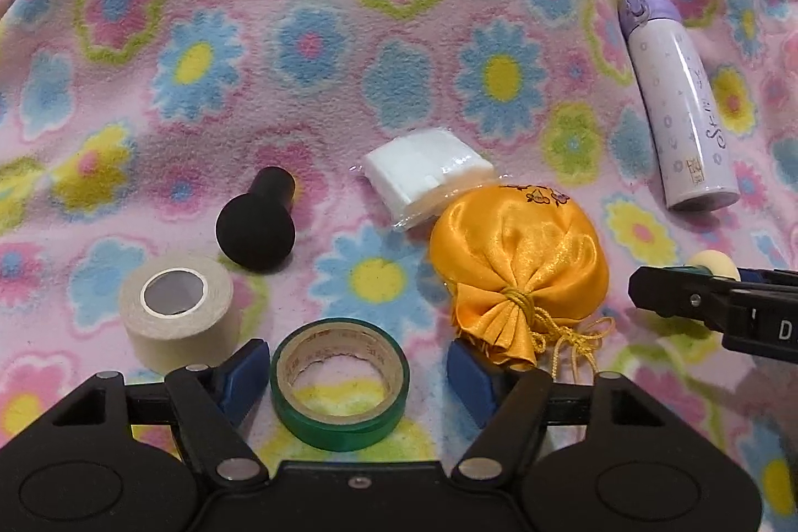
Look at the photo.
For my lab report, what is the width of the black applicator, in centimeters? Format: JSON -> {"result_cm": 3.5}
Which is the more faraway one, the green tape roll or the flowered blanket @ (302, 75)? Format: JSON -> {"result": "flowered blanket"}
